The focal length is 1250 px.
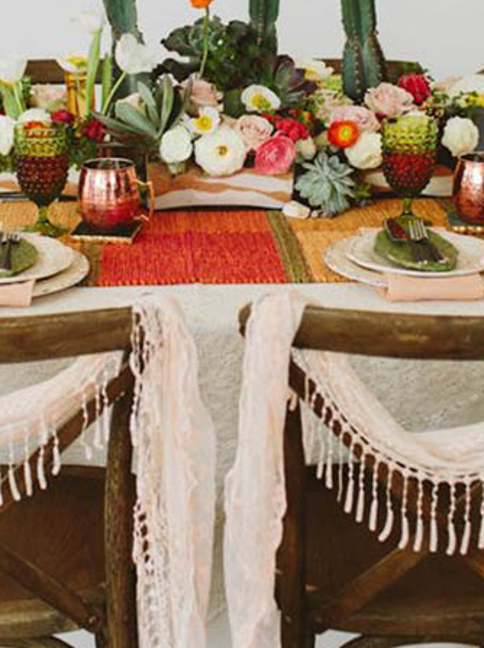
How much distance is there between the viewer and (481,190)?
195cm

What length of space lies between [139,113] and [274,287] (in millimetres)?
465

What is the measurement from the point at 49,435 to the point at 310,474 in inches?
18.5

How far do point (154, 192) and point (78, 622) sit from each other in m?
0.78

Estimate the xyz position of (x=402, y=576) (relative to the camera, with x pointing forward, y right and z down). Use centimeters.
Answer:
(151, 19, 30)

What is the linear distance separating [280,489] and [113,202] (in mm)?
628

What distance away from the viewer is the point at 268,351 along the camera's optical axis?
51.0 inches

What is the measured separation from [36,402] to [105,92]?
0.91m

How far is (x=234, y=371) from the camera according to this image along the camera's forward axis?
1603mm

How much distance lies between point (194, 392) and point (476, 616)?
45cm

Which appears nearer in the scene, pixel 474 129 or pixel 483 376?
pixel 483 376

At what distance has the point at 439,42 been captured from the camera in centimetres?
359

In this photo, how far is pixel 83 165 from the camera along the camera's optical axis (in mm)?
1923

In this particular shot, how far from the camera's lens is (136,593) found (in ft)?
5.02

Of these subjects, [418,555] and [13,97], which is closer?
[418,555]

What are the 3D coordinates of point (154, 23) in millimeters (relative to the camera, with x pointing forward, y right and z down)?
(3542, -252, -862)

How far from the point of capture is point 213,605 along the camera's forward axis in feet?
5.75

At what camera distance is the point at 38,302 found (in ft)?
5.43

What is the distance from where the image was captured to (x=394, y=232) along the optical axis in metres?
1.79

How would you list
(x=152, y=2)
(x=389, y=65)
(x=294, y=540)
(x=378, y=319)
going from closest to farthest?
1. (x=378, y=319)
2. (x=294, y=540)
3. (x=389, y=65)
4. (x=152, y=2)

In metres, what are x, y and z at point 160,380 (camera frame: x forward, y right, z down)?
(1.35, -0.09, 0.06)

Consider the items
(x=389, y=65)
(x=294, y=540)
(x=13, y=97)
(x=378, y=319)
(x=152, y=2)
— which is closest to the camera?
(x=378, y=319)

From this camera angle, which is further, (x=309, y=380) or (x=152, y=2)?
(x=152, y=2)
